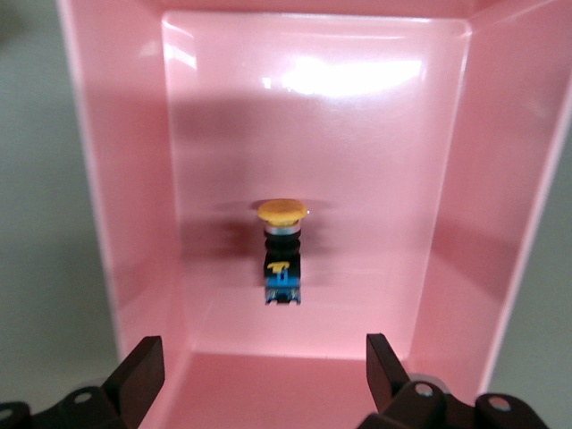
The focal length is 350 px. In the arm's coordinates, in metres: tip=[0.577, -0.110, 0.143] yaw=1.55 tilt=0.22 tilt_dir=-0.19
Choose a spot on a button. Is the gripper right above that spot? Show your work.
Button: pixel (281, 255)
Spot straight below the gripper: (277, 246)
Offset right in the image ≈ 0.003 m
Offset up in the image ≈ -0.007 m
Image right, in the arm's axes = (cos(yaw), sin(yaw)) = (cos(1.55), sin(1.55)) = (0.021, 1.000)
Image up, in the arm's axes = (-sin(yaw), cos(yaw)) = (-1.000, 0.021)
Move = offset right · image right + offset up · image up = 0.003 · (0.021, 1.000) + (-0.007) · (-1.000, 0.021) = (0.007, 0.003) m
New position = tip + move = (0.577, -0.110) + (0.007, 0.003) = (0.584, -0.107) m
Length of the move = √(0.007² + 0.003²) = 0.008 m
Lined up (within 0.02 m)? 0.008 < 0.02, so yes
